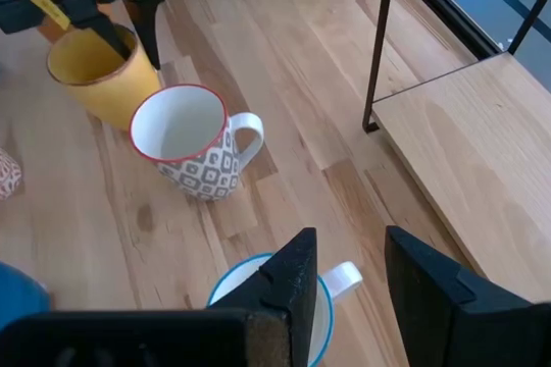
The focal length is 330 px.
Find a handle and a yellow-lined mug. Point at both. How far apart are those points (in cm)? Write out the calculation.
Handle: pixel (245, 120), depth ≈ 29.7 cm
Yellow-lined mug: pixel (111, 82), depth ≈ 31.7 cm
Offset in the image plane ≈ 14.1 cm
Depth offset = 31.7 - 29.7 = 2.0 cm
Straight-line distance = sqrt(offset in the image plane^2 + depth offset^2) = sqrt(14.1^2 + 2.0^2) = 14.2 cm
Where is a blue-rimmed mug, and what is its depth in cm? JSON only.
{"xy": [340, 280], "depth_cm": 23.7}
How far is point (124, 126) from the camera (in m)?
0.384
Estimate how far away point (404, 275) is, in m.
0.085
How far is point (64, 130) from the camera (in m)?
0.408
